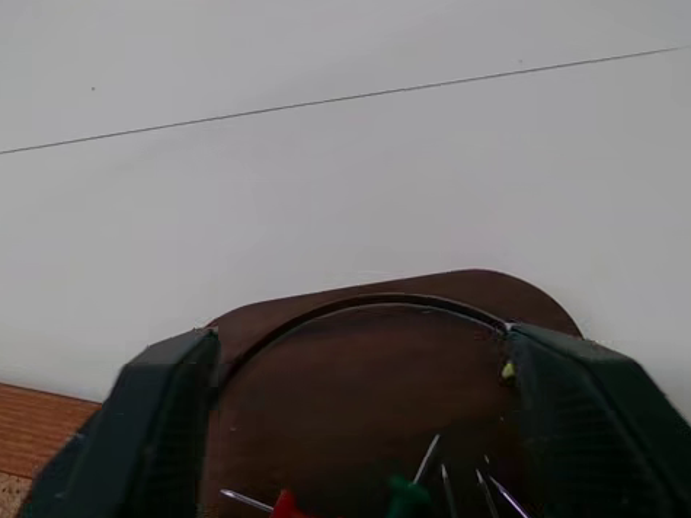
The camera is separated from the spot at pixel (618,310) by 5 inches.
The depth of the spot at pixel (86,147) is 8 inches.
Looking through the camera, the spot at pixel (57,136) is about 8 inches away.
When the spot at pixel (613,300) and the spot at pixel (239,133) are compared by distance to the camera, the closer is the spot at pixel (613,300).
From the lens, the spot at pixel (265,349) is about 5 inches away.
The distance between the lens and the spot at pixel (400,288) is 5 inches.
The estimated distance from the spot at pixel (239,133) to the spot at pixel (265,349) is 4 inches.
